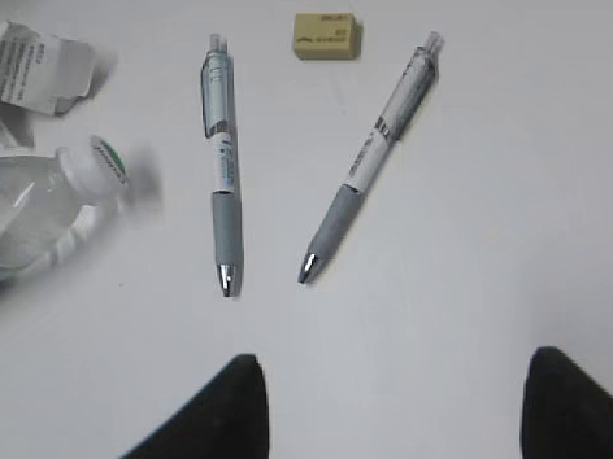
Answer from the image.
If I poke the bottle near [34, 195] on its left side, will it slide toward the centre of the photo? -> Yes.
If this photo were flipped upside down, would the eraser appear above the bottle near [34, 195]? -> No.
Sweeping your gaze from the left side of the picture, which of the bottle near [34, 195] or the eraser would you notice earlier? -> The bottle.
